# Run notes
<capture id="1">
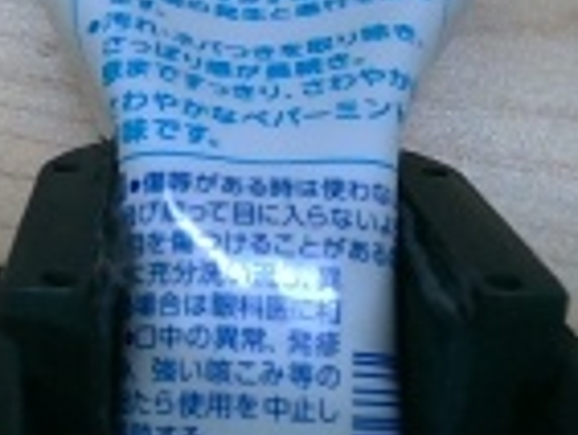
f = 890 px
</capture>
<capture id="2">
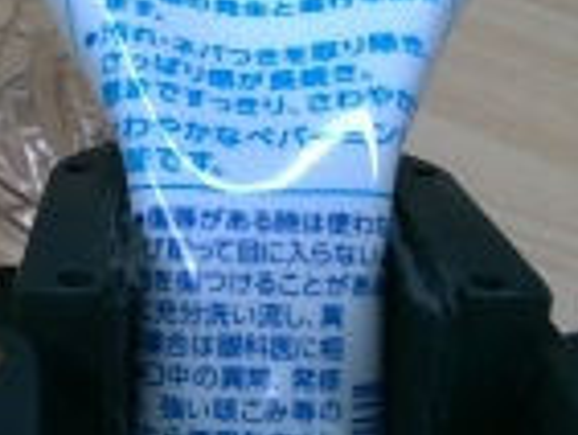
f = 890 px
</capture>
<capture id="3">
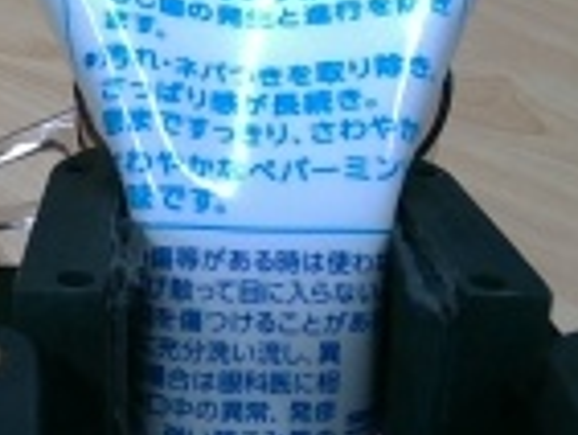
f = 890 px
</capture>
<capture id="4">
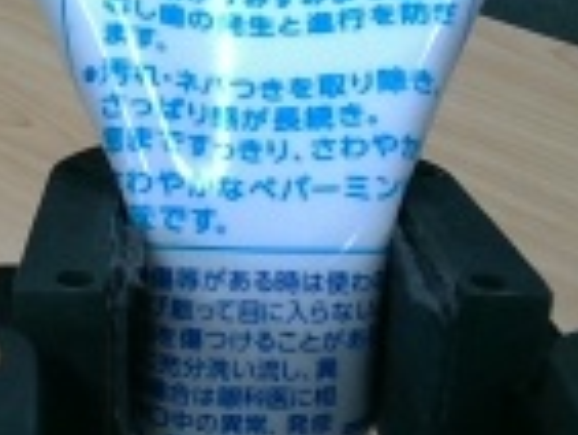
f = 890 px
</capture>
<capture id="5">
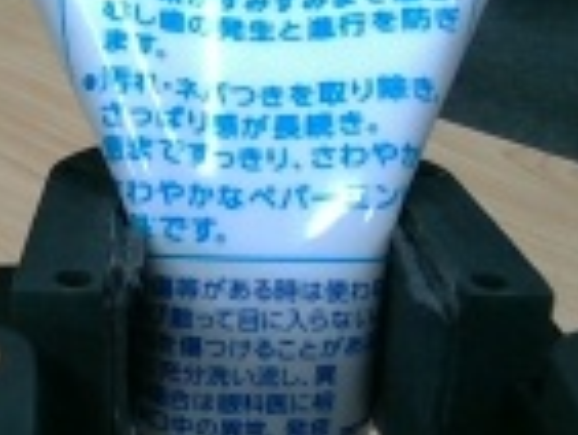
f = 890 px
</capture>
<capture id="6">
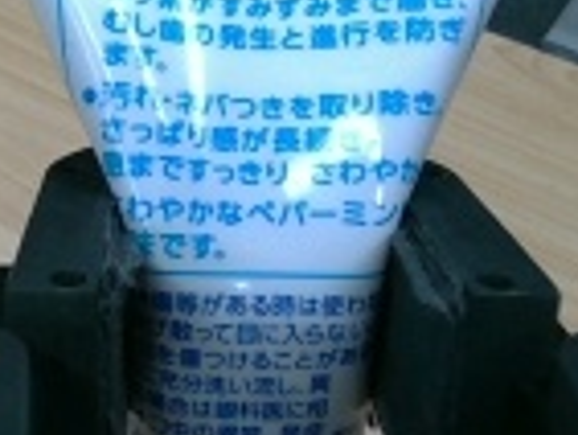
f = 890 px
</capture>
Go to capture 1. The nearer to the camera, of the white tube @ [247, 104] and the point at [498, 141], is the white tube @ [247, 104].
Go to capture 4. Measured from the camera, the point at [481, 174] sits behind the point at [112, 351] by 29.4 cm.
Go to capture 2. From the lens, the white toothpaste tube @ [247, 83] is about 8.6 cm away.
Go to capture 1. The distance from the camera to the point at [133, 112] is 8.6 cm.
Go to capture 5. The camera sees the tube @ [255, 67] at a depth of 7.9 cm.
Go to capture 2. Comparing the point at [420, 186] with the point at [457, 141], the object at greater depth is the point at [457, 141].
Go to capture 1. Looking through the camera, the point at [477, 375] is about 7.7 cm away.
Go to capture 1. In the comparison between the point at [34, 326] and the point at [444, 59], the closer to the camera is the point at [34, 326].
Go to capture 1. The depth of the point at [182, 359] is 8.2 cm.
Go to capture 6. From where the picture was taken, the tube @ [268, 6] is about 7.6 cm away.
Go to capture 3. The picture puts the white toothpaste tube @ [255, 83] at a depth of 8.5 cm.
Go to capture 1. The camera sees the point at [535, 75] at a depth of 12.6 cm.
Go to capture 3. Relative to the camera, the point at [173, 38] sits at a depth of 8.5 cm.
